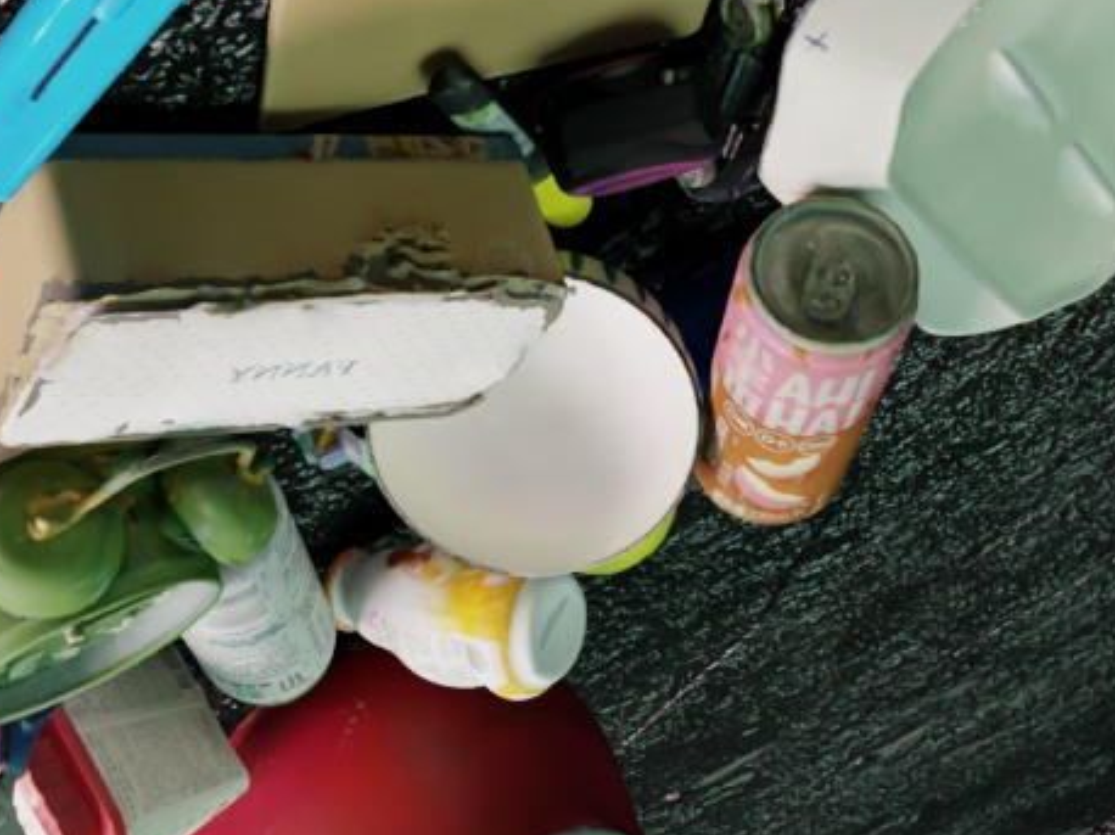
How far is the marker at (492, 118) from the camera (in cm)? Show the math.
Edges: (436, 68), (581, 222)
Physical size across the line of sight ≈ 6.7 cm
Apparent size = √((581 − 436)² + (222 − 68)²) = 212 px
Focal length ≈ 2230 px
Depth = focal length × physical size ÷ apparent size = 2230 × 6.7 ÷ 212 = 70.5 cm
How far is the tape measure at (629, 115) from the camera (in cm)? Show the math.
Edges: (536, 135), (705, 85)
Physical size across the line of sight ≈ 5.4 cm
Apparent size = √((705 − 536)² + (135 − 85)²) = 176 px
Depth = focal length × physical size ÷ apparent size = 2230 × 5.4 ÷ 176 = 68.4 cm
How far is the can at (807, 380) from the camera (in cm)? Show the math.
Edges: (852, 196), (761, 525)
Physical size across the line of sight ≈ 11.5 cm
Apparent size = √((852 − 761)² + (525 − 196)²) = 341 px
Depth = focal length × physical size ÷ apparent size = 2230 × 11.5 ÷ 341 = 75.2 cm
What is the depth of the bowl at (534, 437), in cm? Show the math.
Edges: (411, 528), (677, 334)
Physical size across the line of sight ≈ 11.6 cm
Apparent size = √((677 − 411)² + (528 − 334)²) = 329 px
Depth = focal length × physical size ÷ apparent size = 2230 × 11.6 ÷ 329 = 78.6 cm
